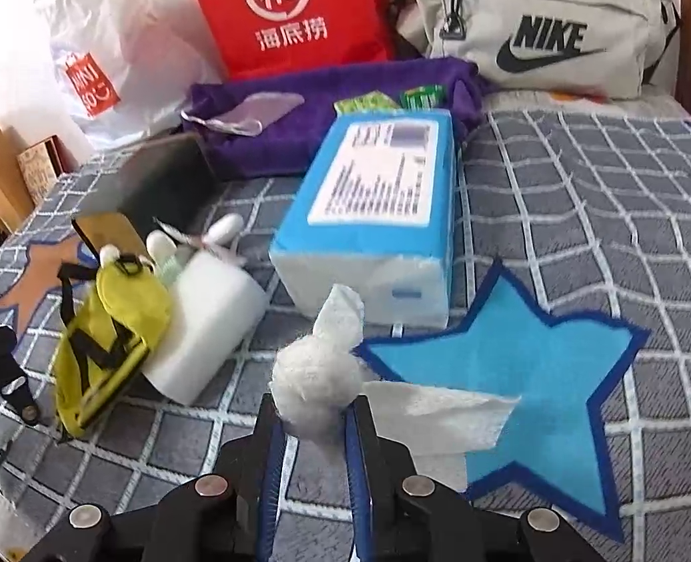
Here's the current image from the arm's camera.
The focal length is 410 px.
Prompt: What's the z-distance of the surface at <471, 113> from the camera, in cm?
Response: approx. 30.3 centimetres

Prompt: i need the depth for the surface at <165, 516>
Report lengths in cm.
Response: approx. 6.3 centimetres

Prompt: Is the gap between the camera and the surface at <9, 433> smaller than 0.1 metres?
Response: no

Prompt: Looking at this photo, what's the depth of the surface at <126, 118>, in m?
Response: approx. 0.491 metres

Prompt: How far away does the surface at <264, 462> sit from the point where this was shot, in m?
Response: approx. 0.084 metres

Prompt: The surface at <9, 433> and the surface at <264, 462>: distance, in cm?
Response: approx. 27.1 centimetres

